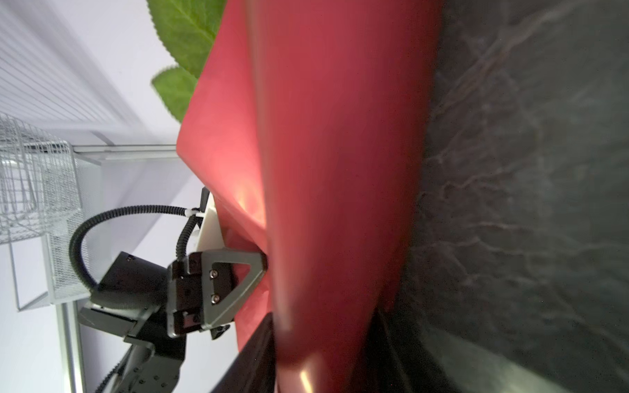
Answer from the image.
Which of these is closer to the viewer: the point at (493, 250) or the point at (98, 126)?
the point at (493, 250)
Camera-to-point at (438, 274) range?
8 centimeters
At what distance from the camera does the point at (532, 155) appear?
5 centimeters
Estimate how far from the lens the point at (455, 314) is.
7 centimeters
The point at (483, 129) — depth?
6 centimeters
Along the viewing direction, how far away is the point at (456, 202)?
7 centimeters
